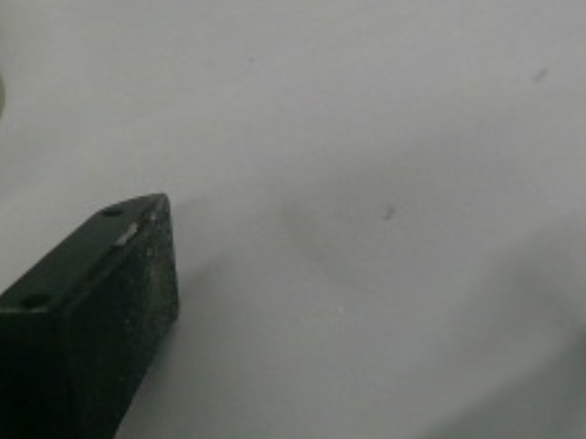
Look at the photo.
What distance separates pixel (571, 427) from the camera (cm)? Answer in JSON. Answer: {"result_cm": 9.3}
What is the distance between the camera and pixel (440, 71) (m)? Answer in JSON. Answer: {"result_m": 0.129}
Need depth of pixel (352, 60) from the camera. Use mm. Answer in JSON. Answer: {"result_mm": 130}
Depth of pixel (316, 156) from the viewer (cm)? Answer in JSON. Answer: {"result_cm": 11.8}
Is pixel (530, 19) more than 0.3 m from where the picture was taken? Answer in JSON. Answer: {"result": false}
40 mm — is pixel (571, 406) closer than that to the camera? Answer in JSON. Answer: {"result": false}
